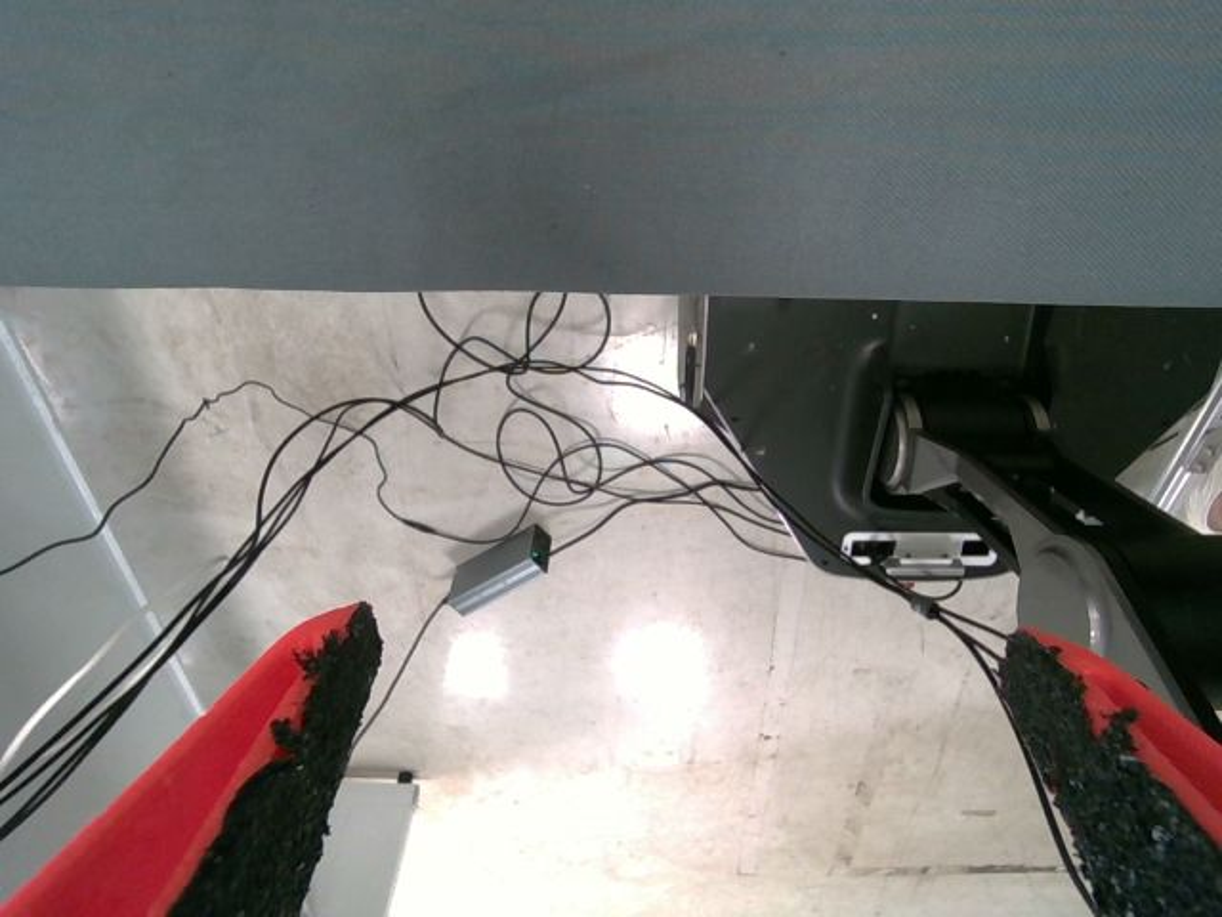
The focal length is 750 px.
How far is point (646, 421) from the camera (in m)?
1.29
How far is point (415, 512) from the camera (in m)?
1.42
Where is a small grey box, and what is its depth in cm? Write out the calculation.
Position in the image: (520, 558)
Edges: (449, 596), (550, 542)
Size in the image = √((550 - 449)² + (596 - 542)²) = 115 px
True size ≈ 21.8 cm
Depth = focal length · true size / size in the image = 750 · 21.8 / 115 = 142.2 cm
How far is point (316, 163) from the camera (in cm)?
19.7
